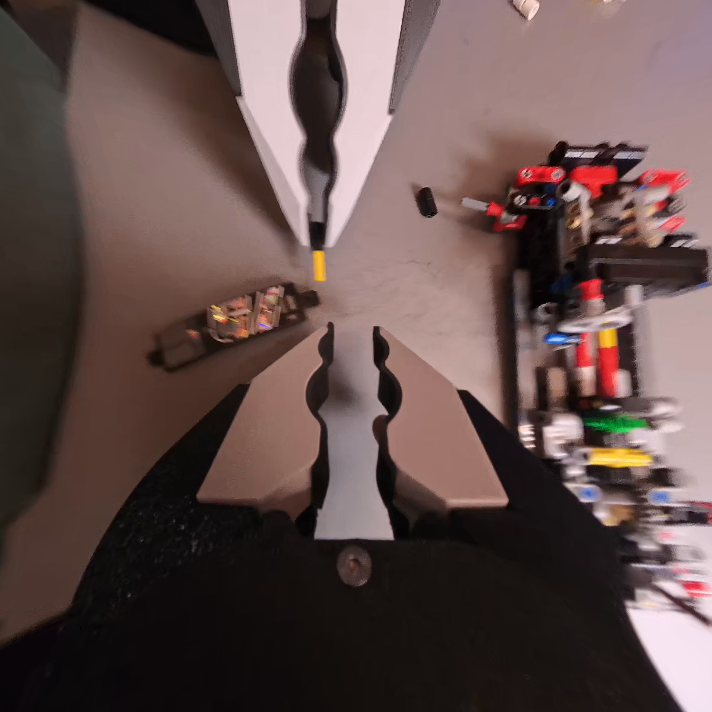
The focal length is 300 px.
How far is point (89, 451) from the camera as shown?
171 millimetres

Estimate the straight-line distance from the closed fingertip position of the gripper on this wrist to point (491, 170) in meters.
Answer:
0.138

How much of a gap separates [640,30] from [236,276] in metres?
0.314

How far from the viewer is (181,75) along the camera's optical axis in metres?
0.199

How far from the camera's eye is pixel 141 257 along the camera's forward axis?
0.185 m

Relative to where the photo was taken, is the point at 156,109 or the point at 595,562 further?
the point at 156,109

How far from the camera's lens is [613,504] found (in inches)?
5.67

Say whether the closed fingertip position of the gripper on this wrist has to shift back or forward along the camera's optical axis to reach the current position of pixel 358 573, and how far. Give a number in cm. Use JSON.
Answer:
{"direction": "back", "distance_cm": 9.9}

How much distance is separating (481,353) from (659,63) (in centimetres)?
23.0

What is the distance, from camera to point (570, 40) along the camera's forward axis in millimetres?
199

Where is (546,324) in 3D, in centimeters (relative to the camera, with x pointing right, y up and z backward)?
(11.1, 1.8, -17.3)

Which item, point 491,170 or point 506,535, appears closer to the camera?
point 506,535

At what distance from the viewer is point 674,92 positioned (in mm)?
193

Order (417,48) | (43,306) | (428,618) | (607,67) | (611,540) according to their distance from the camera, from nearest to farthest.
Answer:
(428,618) < (417,48) < (611,540) < (43,306) < (607,67)

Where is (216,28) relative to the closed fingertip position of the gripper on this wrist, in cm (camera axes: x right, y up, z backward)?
(-5.0, 10.2, 4.6)

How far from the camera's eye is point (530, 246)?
0.168m

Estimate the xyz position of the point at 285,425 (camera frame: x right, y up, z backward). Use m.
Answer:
(-0.019, -0.019, -0.081)

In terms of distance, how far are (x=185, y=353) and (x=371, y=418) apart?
109 mm

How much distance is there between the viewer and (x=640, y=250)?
0.126 metres

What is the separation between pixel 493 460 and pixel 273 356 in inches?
5.29

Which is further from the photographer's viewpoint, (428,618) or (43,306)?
(43,306)

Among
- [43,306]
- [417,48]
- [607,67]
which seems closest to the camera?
[417,48]

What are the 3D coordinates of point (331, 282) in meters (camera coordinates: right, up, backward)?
(-0.015, 0.044, -0.181)

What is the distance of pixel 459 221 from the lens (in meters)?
0.184

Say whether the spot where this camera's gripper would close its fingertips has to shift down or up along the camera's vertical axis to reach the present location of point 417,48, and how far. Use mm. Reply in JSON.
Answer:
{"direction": "up", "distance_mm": 106}

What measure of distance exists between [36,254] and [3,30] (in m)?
0.139
